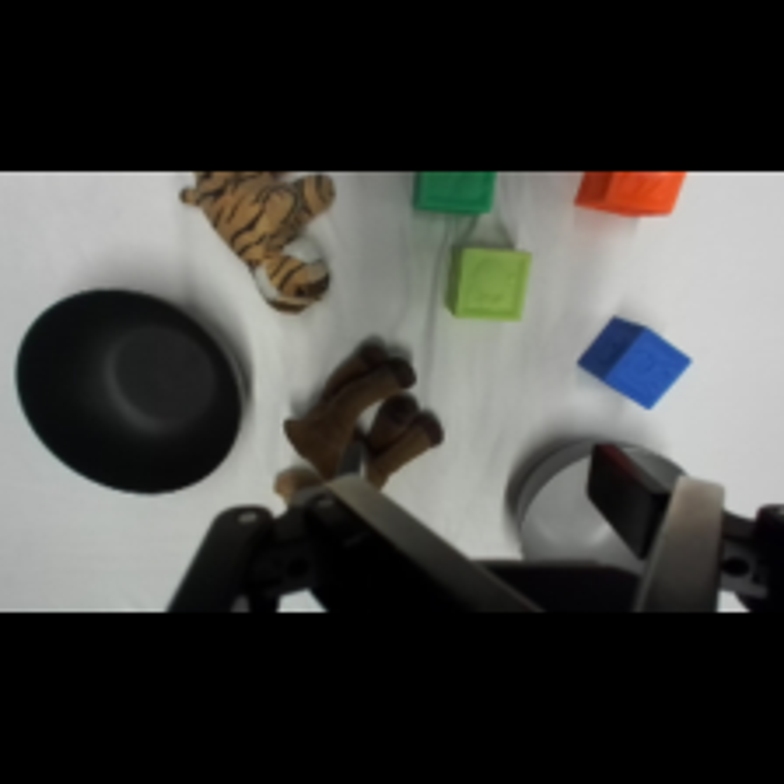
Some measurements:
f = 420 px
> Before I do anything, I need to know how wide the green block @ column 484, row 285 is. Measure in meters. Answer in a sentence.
For the green block @ column 484, row 285, the width is 0.063 m.
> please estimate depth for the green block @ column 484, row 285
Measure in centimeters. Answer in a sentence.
Along the camera's viewing axis, the green block @ column 484, row 285 is 34.5 cm out.
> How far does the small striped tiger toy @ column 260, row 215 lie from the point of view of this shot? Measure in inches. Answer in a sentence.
Looking through the camera, the small striped tiger toy @ column 260, row 215 is about 12.1 in away.
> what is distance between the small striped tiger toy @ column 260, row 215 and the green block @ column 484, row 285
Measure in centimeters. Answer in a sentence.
The segment joining the small striped tiger toy @ column 260, row 215 and the green block @ column 484, row 285 has a length of 17.9 cm.
